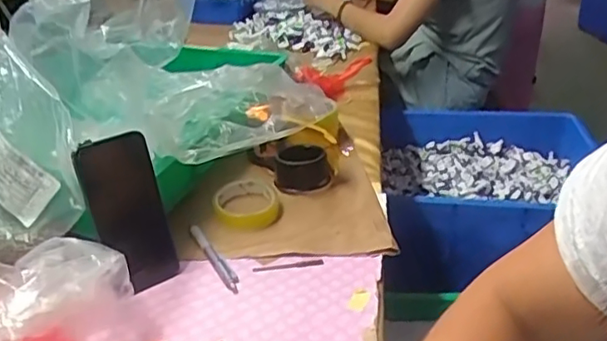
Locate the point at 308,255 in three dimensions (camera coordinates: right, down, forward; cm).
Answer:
(0.6, 9.9, 70.9)

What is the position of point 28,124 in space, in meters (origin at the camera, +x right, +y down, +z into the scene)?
(-0.309, -0.052, 0.686)

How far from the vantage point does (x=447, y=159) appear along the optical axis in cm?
153.7

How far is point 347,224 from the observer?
756 mm

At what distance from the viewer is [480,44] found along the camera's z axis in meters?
1.73

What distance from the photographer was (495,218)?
3.921 ft

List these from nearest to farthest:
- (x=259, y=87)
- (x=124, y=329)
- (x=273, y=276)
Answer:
(x=124, y=329)
(x=273, y=276)
(x=259, y=87)

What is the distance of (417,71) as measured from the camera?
175.8 centimetres

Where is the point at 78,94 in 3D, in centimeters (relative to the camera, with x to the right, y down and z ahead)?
(-34.0, -11.5, 92.2)

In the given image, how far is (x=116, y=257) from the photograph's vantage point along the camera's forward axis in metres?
0.58

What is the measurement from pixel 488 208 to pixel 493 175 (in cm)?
30.9

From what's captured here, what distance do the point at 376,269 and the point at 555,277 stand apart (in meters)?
0.31

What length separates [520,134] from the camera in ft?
5.37

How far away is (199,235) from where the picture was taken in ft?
2.43

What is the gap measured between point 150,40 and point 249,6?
122.2 cm

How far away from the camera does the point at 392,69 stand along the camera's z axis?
1.88 meters

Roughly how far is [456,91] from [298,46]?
493 millimetres

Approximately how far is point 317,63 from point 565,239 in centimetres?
116.4

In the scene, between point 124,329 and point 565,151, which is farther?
point 565,151

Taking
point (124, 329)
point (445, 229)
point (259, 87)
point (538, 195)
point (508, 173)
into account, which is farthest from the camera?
point (508, 173)

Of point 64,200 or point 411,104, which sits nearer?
point 64,200

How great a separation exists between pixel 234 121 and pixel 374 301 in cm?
35.9

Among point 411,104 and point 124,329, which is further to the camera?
point 411,104
